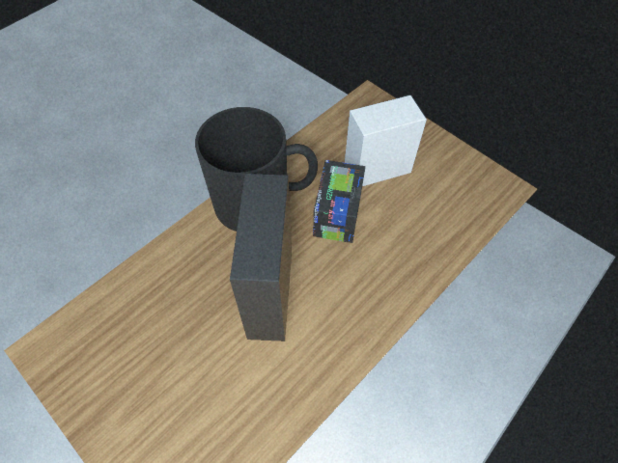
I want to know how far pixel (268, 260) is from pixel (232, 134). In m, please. 0.204
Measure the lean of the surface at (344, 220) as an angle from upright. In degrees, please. 1
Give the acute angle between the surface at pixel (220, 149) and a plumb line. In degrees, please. 1
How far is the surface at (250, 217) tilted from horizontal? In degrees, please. 0
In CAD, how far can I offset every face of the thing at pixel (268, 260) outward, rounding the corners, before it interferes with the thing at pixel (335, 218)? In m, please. 0.030
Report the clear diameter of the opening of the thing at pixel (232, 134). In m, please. 0.082
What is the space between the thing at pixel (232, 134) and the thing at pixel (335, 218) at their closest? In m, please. 0.006
